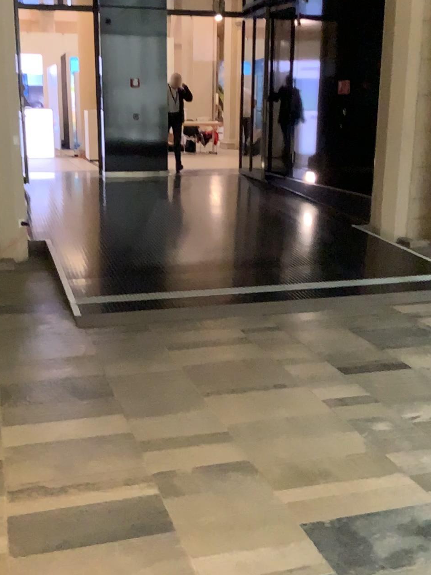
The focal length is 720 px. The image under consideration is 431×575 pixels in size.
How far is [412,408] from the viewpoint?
3763 mm

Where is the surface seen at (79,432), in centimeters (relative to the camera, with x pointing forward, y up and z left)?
(345, -70, 65)

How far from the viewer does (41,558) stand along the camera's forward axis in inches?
97.9

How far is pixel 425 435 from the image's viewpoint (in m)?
3.46

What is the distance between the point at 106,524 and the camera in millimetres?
2702

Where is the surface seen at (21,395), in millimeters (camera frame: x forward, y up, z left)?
(3856, -580, 1042)

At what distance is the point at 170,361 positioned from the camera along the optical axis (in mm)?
4431

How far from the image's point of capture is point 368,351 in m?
4.64

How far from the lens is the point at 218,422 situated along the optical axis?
3590 millimetres

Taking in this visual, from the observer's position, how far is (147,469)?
3.12m

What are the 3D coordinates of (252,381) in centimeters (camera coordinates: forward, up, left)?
(412, -54, -21)

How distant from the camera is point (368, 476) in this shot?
121 inches
